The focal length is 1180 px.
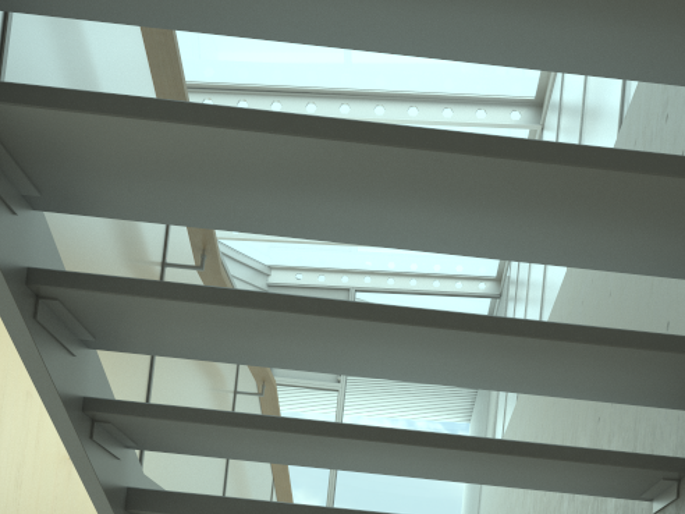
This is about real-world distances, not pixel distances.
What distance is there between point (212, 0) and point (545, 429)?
205 inches

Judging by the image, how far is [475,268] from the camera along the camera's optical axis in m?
15.7

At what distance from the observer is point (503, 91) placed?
433 inches

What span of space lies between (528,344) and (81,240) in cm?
115

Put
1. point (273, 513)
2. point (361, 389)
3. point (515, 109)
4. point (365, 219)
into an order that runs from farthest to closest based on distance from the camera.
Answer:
point (361, 389)
point (515, 109)
point (273, 513)
point (365, 219)

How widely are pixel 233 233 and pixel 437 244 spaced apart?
12608mm

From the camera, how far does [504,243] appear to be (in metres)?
2.46

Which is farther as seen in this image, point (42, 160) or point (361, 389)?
point (361, 389)

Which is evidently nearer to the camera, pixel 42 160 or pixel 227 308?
pixel 42 160

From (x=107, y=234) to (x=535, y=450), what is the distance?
1.24 m

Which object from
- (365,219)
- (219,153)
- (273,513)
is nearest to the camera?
(219,153)

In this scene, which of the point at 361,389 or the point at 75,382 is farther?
the point at 361,389

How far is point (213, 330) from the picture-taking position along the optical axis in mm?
2750

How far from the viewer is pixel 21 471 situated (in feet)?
39.2

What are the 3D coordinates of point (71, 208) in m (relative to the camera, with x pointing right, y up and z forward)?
(-0.55, 0.08, 2.60)

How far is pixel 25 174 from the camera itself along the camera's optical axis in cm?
246

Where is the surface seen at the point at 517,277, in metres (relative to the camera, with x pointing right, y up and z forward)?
(1.78, -0.21, 12.43)

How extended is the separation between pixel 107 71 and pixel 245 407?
263 centimetres

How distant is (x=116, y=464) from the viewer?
332 cm

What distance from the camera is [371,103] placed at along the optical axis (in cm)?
1123

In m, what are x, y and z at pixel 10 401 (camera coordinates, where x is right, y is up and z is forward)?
(-3.16, -1.38, 11.65)

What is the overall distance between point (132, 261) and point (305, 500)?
39.5ft

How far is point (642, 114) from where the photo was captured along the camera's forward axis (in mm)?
4580
